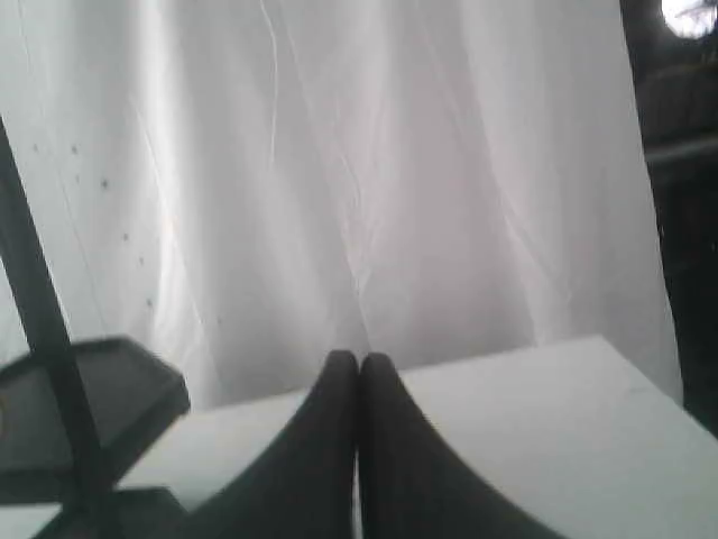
Prompt: Estimate how far from the lens the spot at pixel x=627, y=274 is. A rough figure will do.
Response: 850 millimetres

Prompt: Give an estimate of the distance between the curtain @ x=595, y=202 and the spot at pixel x=264, y=67. A rough figure will do.
Response: 527 millimetres

Prompt: How far away does the spot at pixel x=328, y=140 sit from the point where this was shot? A rough figure will do.
Response: 818 millimetres

